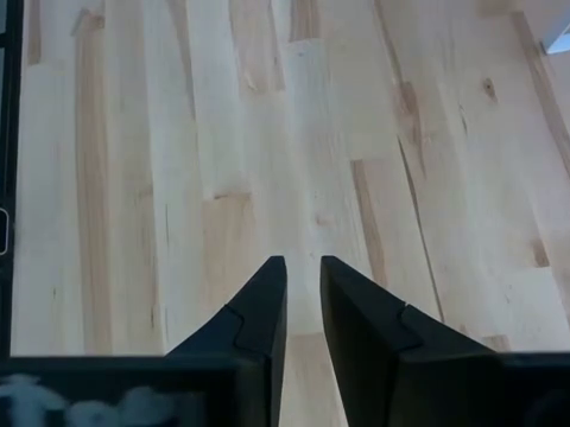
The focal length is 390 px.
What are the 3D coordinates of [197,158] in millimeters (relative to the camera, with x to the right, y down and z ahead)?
(-80, -50, 349)

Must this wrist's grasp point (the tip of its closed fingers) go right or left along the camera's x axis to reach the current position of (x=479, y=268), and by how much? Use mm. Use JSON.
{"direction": "right", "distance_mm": 141}

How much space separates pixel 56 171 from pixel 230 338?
37.5 centimetres

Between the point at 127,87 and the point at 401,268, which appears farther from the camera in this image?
the point at 127,87

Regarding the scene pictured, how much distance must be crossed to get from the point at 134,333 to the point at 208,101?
0.218 m

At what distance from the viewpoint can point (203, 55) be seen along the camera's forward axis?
1.229ft

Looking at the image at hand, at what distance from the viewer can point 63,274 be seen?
0.340 metres

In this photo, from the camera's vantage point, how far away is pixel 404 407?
2.28 inches

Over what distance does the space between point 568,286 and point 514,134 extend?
0.408ft

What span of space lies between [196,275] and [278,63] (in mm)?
209

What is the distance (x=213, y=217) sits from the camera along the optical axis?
0.334m

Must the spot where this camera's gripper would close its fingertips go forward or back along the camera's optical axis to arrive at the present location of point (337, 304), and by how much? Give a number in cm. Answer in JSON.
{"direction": "back", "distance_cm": 2.1}

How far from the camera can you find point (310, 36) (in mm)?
364

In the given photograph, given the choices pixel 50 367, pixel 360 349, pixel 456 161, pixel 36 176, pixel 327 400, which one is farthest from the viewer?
pixel 36 176

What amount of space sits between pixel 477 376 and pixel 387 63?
0.350 metres

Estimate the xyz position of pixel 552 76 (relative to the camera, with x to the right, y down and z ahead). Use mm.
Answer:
(225, -115, 326)

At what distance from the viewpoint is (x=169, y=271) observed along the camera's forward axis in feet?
1.076

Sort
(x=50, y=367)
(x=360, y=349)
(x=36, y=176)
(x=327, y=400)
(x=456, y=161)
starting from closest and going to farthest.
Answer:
(x=50, y=367)
(x=360, y=349)
(x=327, y=400)
(x=456, y=161)
(x=36, y=176)

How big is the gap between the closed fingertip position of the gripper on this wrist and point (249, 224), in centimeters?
22.3

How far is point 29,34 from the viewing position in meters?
0.409

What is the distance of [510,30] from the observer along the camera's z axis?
34.0 centimetres

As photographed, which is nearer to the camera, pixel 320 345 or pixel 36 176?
pixel 320 345

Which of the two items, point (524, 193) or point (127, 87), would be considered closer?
point (524, 193)

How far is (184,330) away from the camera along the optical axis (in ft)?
1.033

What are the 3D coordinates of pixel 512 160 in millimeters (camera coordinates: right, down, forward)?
(183, -43, 314)

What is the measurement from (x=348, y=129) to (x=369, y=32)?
0.327 ft

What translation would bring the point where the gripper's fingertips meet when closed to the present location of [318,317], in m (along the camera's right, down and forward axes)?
(0.019, 0.064, 0.195)
